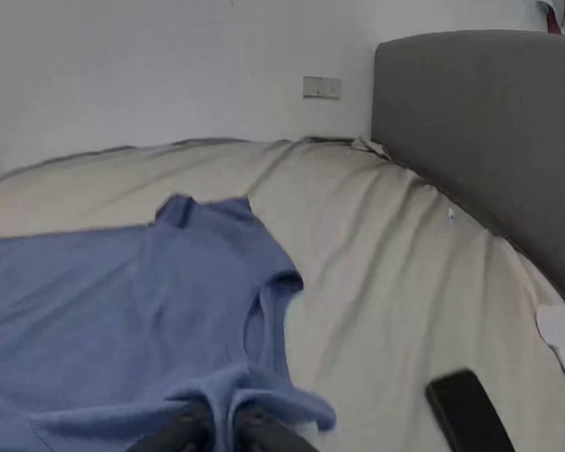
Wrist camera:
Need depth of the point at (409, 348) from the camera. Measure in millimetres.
around 295 millimetres
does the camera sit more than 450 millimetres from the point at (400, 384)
no
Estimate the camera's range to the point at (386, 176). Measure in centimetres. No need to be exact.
around 88 centimetres
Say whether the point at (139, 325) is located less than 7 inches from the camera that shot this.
no
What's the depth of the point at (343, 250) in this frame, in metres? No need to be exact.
around 0.47 metres
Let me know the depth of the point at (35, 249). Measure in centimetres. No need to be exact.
around 42 centimetres
